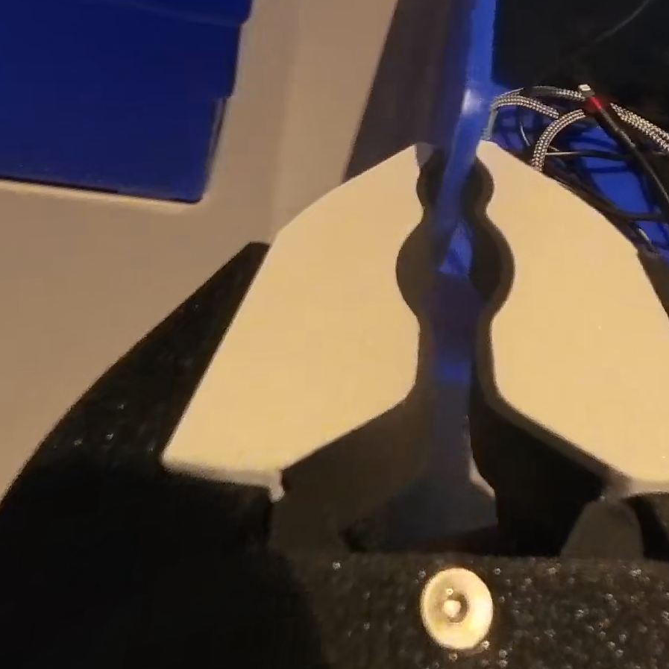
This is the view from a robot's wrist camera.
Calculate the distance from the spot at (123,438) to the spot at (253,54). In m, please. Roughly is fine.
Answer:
0.19 m
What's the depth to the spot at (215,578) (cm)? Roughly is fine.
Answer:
6 cm
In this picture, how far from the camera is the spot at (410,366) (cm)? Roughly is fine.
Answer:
8 cm
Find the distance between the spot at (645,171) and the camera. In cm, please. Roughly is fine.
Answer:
21 cm
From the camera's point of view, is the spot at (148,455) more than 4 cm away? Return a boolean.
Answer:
true
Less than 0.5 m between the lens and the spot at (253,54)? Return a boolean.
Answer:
true
